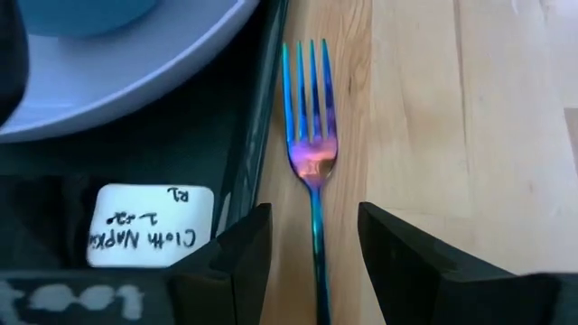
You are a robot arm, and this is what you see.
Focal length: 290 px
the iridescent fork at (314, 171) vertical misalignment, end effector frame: Up by 7 millimeters.
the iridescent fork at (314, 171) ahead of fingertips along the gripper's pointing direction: 26 millimeters.
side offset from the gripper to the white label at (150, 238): Left by 64 millimeters.
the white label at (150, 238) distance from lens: 112 millimeters.
